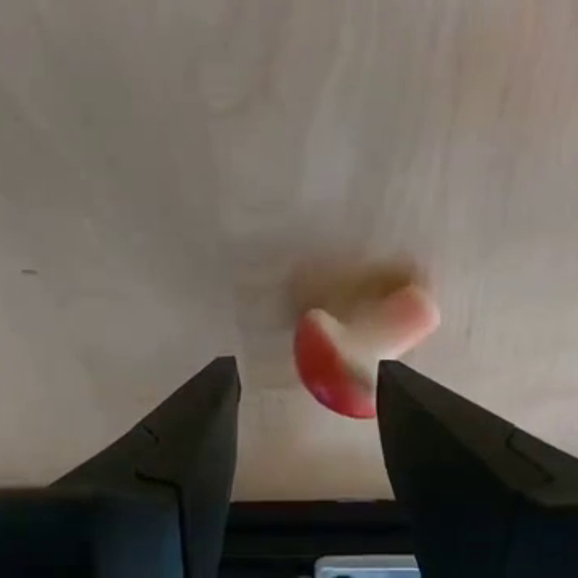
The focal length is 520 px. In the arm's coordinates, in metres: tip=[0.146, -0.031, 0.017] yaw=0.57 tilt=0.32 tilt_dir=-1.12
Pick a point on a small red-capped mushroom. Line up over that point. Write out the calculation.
Small red-capped mushroom: pixel (341, 350)
Where the gripper would land: (309, 320)
Offset right in the image ≈ 0.008 m
Offset up in the image ≈ -0.004 m
Image right, in the arm's axes = (cos(yaw), sin(yaw)) = (cos(0.57), sin(0.57)) = (0.842, 0.540)
Image up, in the arm's axes = (-sin(yaw), cos(yaw)) = (-0.540, 0.842)
Move = offset right × image right + offset up × image up = 0.008 × (0.842, 0.540) + (-0.004) × (-0.540, 0.842) = (0.009, 0.001) m
Target = tip + move = (0.146, -0.031) + (0.009, 0.001) = (0.155, -0.030) m
Distance to move = √(0.009² + 0.001²) = 0.009 m
Lined up before moving (within 0.02 m)? 0.009 < 0.02, so yes
